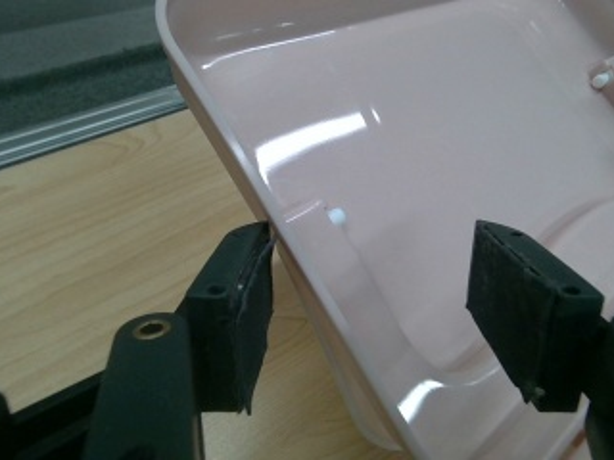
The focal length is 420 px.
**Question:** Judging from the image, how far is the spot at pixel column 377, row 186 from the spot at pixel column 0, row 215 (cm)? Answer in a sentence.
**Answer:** In the real scene, the spot at pixel column 377, row 186 and the spot at pixel column 0, row 215 are separated by 22.5 centimeters, point to point.

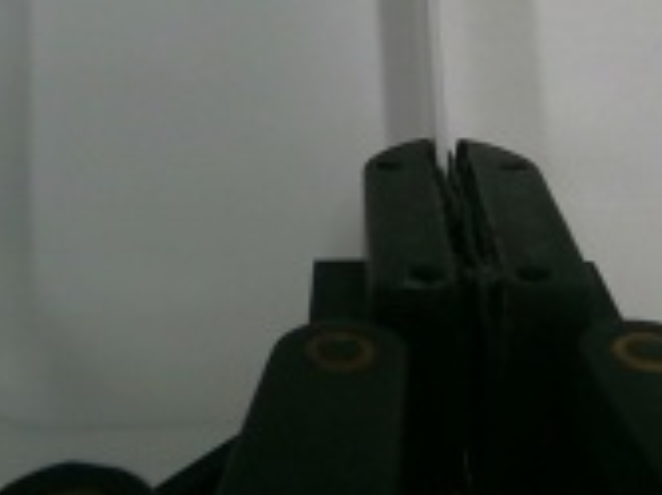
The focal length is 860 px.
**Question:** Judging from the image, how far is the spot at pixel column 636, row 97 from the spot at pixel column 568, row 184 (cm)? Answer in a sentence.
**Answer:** In the real scene, the spot at pixel column 636, row 97 and the spot at pixel column 568, row 184 are separated by 2.0 centimeters, point to point.

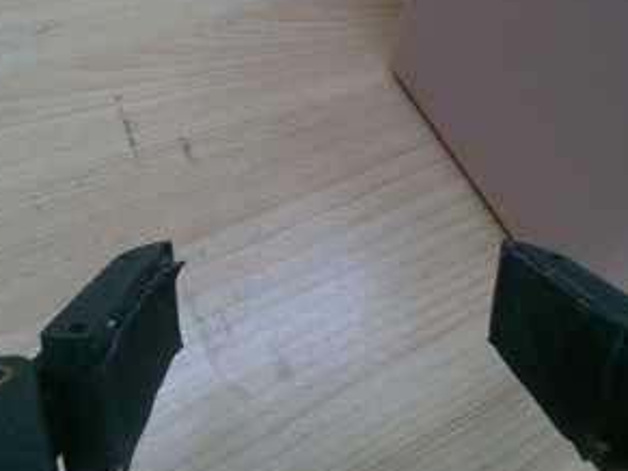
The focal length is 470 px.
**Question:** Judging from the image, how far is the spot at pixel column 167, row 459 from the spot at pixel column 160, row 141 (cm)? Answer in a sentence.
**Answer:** In the real scene, the spot at pixel column 167, row 459 and the spot at pixel column 160, row 141 are separated by 12.5 centimeters, point to point.

